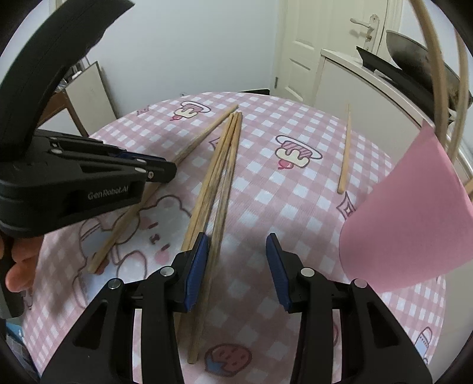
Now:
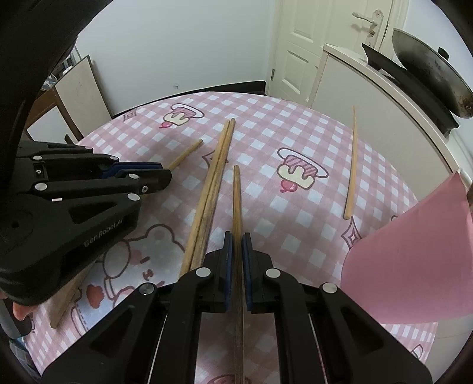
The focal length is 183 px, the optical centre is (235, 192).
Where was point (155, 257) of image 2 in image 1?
[162, 222]
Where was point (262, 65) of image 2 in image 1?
[267, 74]
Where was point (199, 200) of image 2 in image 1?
[205, 175]
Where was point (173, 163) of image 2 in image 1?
[183, 147]
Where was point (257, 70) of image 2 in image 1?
[261, 79]
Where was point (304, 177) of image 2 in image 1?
[299, 158]
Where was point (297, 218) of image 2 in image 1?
[294, 190]
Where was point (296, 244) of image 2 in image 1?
[294, 211]
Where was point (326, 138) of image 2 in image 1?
[321, 128]
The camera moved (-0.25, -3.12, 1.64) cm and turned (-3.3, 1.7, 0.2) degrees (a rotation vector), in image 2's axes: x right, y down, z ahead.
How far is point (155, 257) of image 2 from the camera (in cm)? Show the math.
Match in image 1: (162, 222)
Lens distortion: too large to triangulate
Depth by eye ~ 11.8 cm
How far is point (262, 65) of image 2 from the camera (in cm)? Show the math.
Match in image 1: (267, 74)
Lens distortion: too large to triangulate
Depth by eye ~ 127.4 cm
